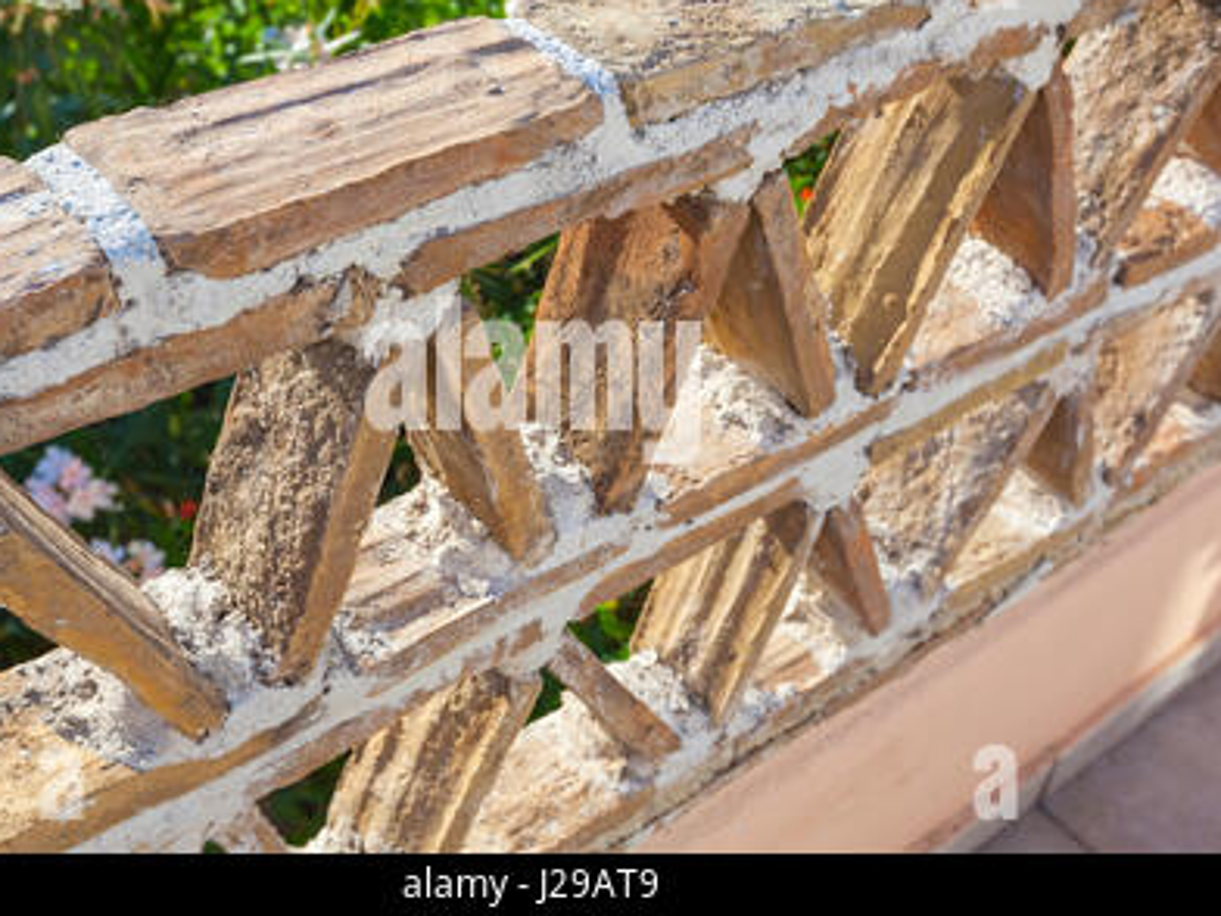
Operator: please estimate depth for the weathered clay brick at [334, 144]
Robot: 83.8 cm.
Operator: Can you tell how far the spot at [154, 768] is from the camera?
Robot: 95.2 cm.
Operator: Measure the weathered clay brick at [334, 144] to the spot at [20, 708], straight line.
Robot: 33.1 cm.
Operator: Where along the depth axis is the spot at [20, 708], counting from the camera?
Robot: 96.2 cm.
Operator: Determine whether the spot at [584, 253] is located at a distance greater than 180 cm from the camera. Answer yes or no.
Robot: No.
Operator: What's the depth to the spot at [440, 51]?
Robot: 88.7 cm.
